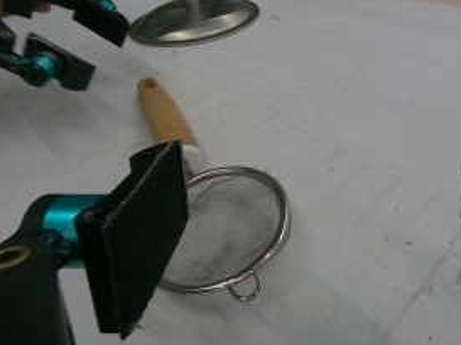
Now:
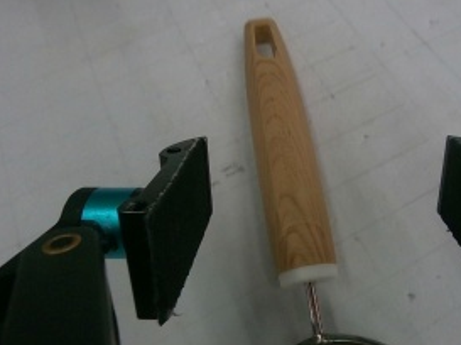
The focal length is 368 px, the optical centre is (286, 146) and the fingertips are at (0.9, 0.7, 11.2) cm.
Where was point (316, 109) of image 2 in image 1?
[187, 110]
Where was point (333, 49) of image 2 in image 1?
[195, 86]
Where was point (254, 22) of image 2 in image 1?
[142, 80]
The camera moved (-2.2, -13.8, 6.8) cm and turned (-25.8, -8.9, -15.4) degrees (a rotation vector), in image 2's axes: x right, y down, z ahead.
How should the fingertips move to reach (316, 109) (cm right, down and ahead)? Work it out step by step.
In image 1: (187, 110)
Lens distortion: small
With the camera's turn undone = (187, 110) rotated by (25.8, 8.9, 15.4) degrees = (274, -95)
Disparity in y = -95 - 109 = -204 px
Pixels from centre = -95 - 146 = -241 px
Depth = (focal length · move down - pixels from centre · move ahead) / disparity = (368 · (-13.8) - (-241) · 6.8) / (-204) = (-5078.4 - (-1638.8)) / (-204) = -3439.6 / (-204) = 16.9 cm
Right of the camera = (x - centre x) · depth / focal length = (316 - 286) · 16.9 / 368 = 1.4 cm
Down from the camera = (y - centre y) · depth / focal length = (109 - 146) · 16.9 / 368 = -1.7 cm
From the fingertips = (right, down, depth) - fingertips = (1.4, -1.7, 16.9) - (0.9, 0.7, 11.2) = (0.5, -2.4, 5.7) cm
Between the fingers? no
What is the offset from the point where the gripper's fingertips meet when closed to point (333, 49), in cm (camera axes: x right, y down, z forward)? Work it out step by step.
In image 1: (195, 86)
Lens distortion: small
With the camera's turn undone = (195, 86) rotated by (25.8, 8.9, 15.4) degrees = (289, -126)
Disparity in y = -126 - 49 = -175 px
Pixels from centre = -126 - 146 = -272 px
Depth = (focal length · move down - pixels from centre · move ahead) / disparity = (368 · (-13.8) - (-272) · 6.8) / (-175) = (-5078.4 - (-1849.6)) / (-175) = -3228.8 / (-175) = 18.5 cm
Right of the camera = (x - centre x) · depth / focal length = (333 - 286) · 18.5 / 368 = 2.4 cm
Down from the camera = (y - centre y) · depth / focal length = (49 - 146) · 18.5 / 368 = -4.9 cm
From the fingertips = (right, down, depth) - fingertips = (2.4, -4.9, 18.5) - (0.9, 0.7, 11.2) = (1.5, -5.6, 7.3) cm
Between the fingers? no
